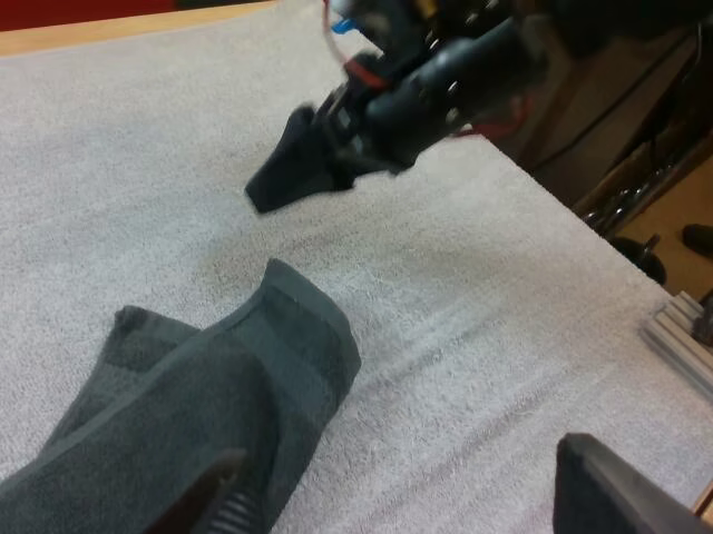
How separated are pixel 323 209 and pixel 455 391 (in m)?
0.164

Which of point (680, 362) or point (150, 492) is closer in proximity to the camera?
point (150, 492)

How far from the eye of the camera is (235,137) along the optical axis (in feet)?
1.678

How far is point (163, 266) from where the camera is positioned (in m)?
0.408

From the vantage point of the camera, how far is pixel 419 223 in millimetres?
505

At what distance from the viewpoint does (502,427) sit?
398 millimetres

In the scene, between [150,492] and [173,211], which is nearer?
[150,492]

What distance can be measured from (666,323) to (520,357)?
121 millimetres

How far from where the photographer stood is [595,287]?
505mm

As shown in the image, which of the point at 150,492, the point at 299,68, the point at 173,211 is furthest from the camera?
the point at 299,68

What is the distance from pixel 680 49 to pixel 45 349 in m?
0.819

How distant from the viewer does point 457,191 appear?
0.547 metres

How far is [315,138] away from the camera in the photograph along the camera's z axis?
1.143ft

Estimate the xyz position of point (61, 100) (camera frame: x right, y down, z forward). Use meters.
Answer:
(-0.215, -0.124, 0.474)

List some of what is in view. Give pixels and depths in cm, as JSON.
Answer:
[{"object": "towel", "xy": [212, 389], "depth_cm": 35.4}]

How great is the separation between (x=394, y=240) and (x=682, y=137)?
23.57 inches

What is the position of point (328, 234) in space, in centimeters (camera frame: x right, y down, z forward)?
(-3.0, -3.1, 46.9)

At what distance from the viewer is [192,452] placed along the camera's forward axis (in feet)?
1.086
